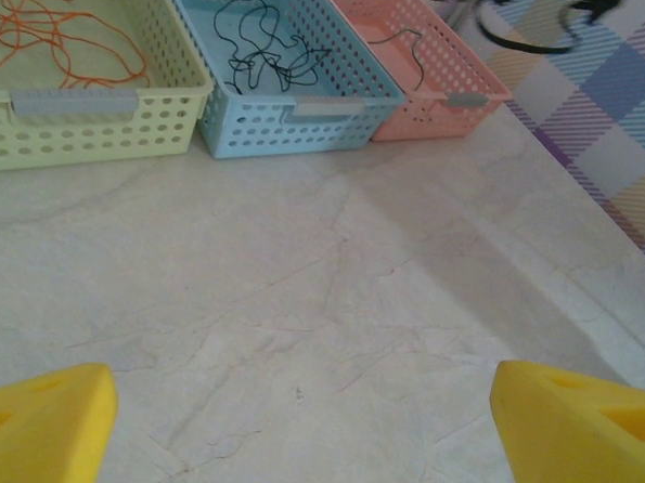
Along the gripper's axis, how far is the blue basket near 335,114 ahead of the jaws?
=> 345 mm
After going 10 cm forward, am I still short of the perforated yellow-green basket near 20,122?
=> yep
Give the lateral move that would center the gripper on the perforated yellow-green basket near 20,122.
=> left: 195 mm
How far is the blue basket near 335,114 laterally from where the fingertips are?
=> right: 35 mm
